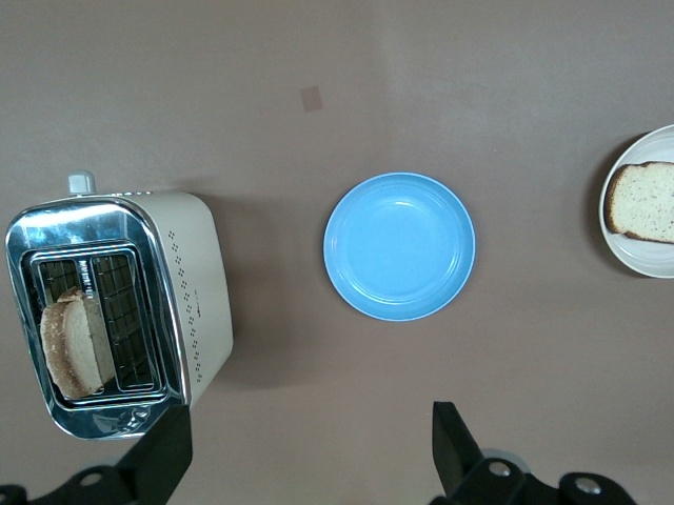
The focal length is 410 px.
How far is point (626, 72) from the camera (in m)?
0.514
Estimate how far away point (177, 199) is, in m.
0.480
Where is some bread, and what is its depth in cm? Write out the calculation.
Pixel: (80, 365)
Edge pixels: (64, 294), (87, 394)
Apparent size = sqrt((87 - 64)^2 + (394 - 294)^2) = 103 px
Real size ≈ 9.7 cm
Distance = focal length * real size / apparent size = 410 * 9.7 / 103 = 38.6 cm
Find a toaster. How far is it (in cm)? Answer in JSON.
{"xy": [141, 253], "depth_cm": 38.4}
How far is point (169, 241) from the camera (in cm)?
40.6
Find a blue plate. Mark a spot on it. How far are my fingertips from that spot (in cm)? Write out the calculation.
Where the fingertips would meet: pixel (314, 411), depth ≈ 16.4 cm
Blue plate: pixel (398, 246), depth ≈ 54.9 cm
Forward = object depth - fingertip depth = 54.9 - 16.4 = 38.5 cm
Right of the fingertips ≈ 8.8 cm
Down from the fingertips ≈ -7.6 cm
Total distance = sqrt(forward^2 + right^2 + down^2) = sqrt(38.5^2 + 8.8^2 + (-7.6)^2) = 40.2 cm
